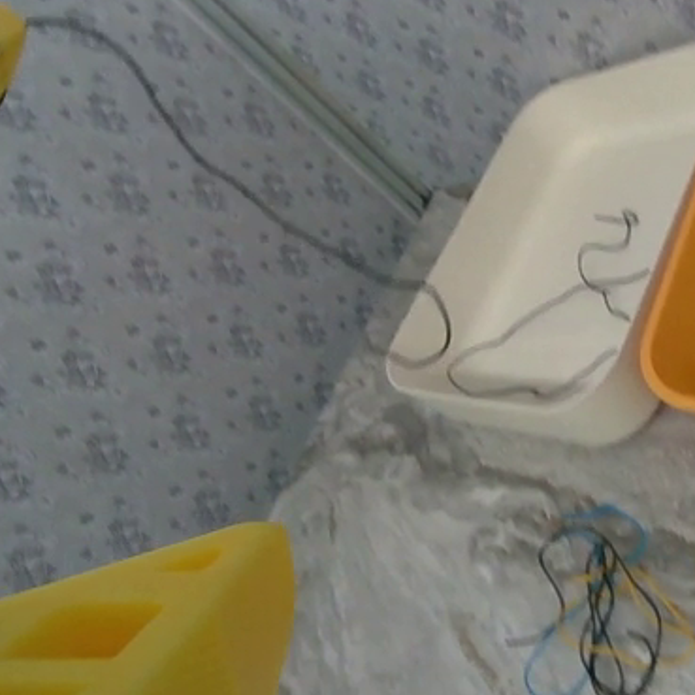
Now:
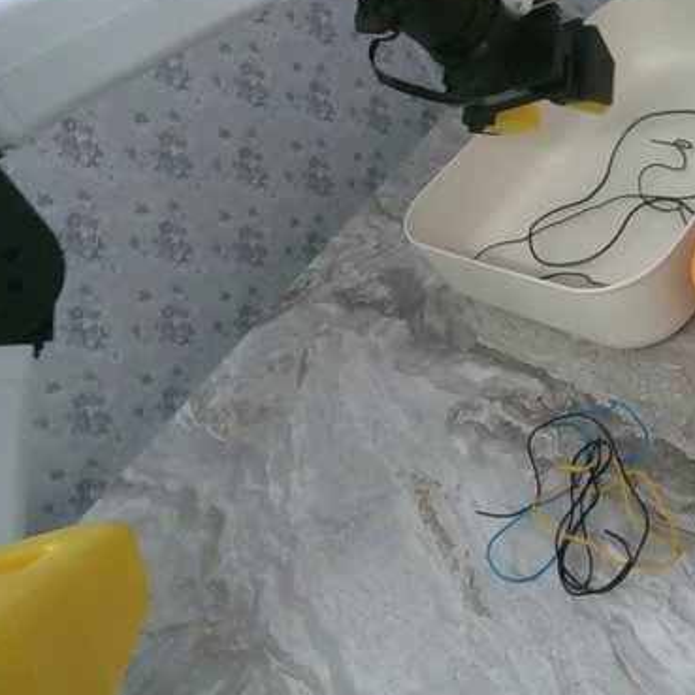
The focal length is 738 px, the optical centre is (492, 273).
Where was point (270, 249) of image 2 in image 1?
[281, 410]
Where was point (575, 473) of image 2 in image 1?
[590, 580]
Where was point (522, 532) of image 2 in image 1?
[554, 650]
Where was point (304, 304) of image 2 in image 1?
[322, 458]
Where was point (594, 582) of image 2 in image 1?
[627, 687]
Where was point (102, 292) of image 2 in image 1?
[135, 499]
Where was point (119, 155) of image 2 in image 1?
[121, 369]
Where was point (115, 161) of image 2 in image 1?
[118, 375]
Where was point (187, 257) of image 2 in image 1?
[206, 441]
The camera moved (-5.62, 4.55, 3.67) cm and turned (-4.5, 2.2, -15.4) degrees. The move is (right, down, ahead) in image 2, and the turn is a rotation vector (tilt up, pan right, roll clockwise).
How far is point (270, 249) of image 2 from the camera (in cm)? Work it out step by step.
Same point in image 1: (281, 410)
Lens distortion: small
Corrected for the turn = (281, 410) rotated by (4.5, -2.2, 15.4) degrees = (231, 288)
Parallax in x = 231 - 270 = -39 px
Pixels from centre = 231 - 492 = -261 px
Depth = (focal length * move right - pixels from centre * move ahead) / parallax = (738 * (-5.62) - (-261) * 3.67) / (-39) = (-4147.56 - (-957.87)) / (-39) = -3189.69 / (-39) = 81.8 cm
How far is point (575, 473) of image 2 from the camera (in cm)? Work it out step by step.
Same point in image 1: (590, 580)
Lens distortion: small
Corrected for the turn = (590, 580) rotated by (4.5, -2.2, 15.4) degrees = (485, 525)
Parallax in x = 485 - 575 = -90 px
Pixels from centre = 485 - 492 = -7 px
Depth = (focal length * move right - pixels from centre * move ahead) / parallax = (738 * (-5.62) - (-7) * 3.67) / (-90) = (-4147.56 - (-25.69)) / (-90) = -4121.87 / (-90) = 45.8 cm
